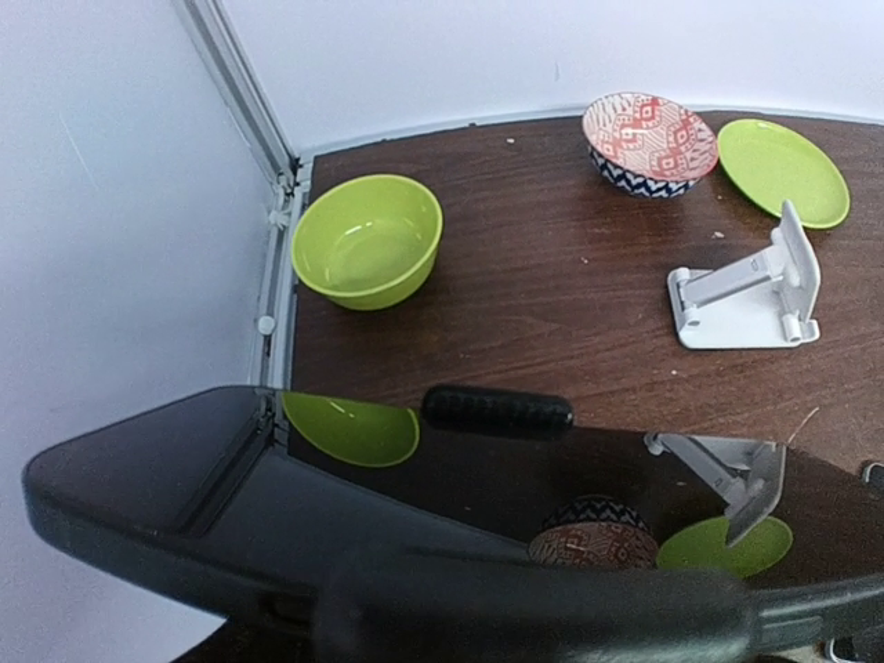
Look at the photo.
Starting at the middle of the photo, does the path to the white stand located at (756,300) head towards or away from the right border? towards
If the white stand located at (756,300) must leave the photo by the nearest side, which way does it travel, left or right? right
